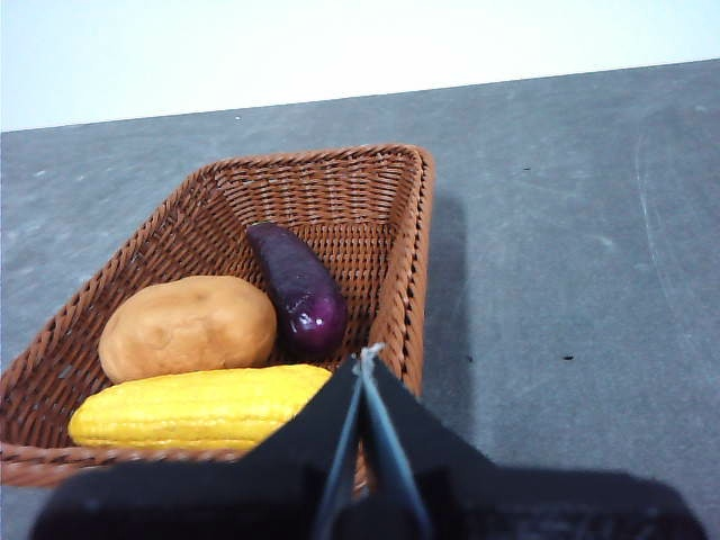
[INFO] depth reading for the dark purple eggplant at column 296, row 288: 28 cm
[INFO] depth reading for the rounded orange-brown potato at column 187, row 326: 24 cm
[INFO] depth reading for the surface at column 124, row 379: 25 cm
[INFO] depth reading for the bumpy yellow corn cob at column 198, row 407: 22 cm
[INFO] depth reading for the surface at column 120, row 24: 70 cm
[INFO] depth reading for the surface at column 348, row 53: 68 cm
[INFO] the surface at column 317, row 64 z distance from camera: 70 cm
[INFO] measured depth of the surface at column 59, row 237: 49 cm
